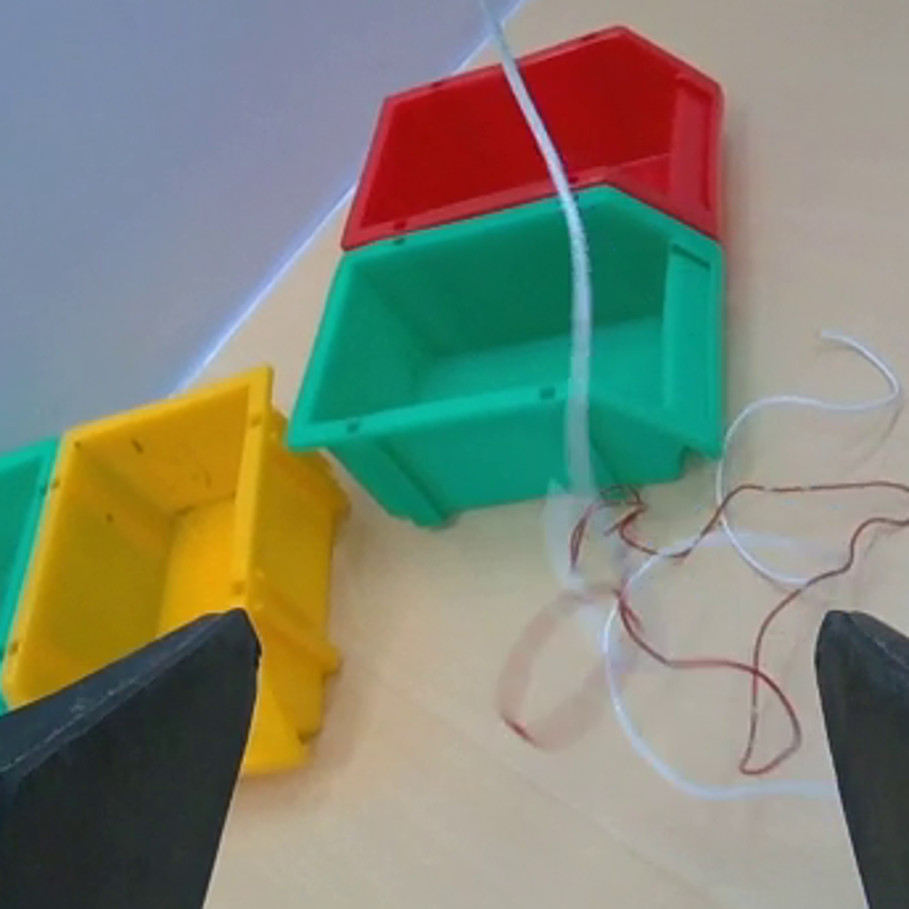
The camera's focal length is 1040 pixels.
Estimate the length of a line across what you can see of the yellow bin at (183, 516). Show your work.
True size: about 13.7 cm
Edges: (42, 513), (328, 589)
Size in the image = sqrt((328 - 42)^2 + (589 - 513)^2) = 296 px
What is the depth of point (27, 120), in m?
0.524
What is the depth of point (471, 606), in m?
0.465
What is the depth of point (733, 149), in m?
0.562
